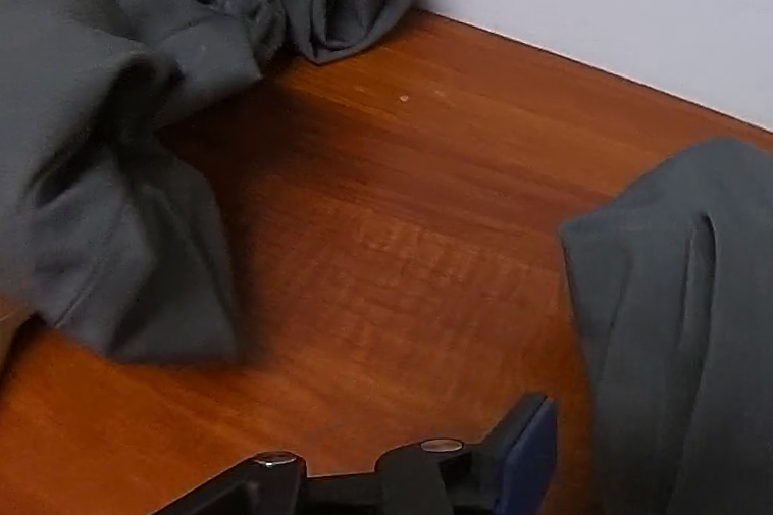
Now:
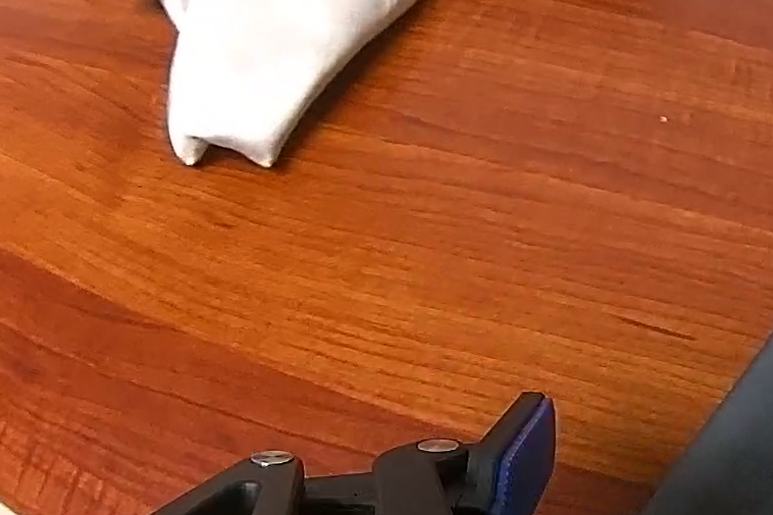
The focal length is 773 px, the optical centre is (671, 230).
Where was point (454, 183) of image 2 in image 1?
out of view
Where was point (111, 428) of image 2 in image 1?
out of view
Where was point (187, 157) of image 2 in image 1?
out of view
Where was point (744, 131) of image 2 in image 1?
out of view
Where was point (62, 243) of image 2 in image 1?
out of view
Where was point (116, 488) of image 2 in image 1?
out of view
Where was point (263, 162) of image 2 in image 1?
out of view
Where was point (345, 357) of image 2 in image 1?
out of view
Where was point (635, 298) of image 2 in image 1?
out of view
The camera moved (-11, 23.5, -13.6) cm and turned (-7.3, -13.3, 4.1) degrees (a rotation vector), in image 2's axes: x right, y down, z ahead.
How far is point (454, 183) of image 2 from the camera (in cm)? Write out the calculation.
Match in image 1: out of view, so can't triangulate
Depth ≈ 27.0 cm
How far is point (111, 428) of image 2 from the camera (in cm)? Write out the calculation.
Match in image 1: out of view, so can't triangulate
Depth ≈ 19.5 cm
